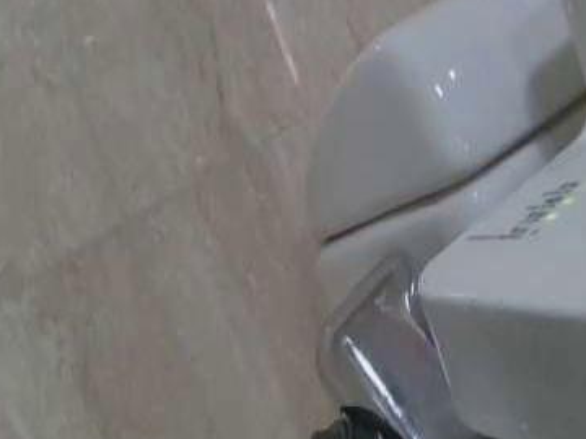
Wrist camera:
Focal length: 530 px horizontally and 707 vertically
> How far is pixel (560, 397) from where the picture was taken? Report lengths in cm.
12 cm.
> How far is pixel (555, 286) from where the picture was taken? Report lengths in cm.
12 cm.
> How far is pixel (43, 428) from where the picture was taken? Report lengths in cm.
28 cm.
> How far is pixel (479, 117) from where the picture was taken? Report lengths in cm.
22 cm.
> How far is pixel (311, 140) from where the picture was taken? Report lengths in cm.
34 cm.
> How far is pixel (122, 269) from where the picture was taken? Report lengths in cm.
28 cm.
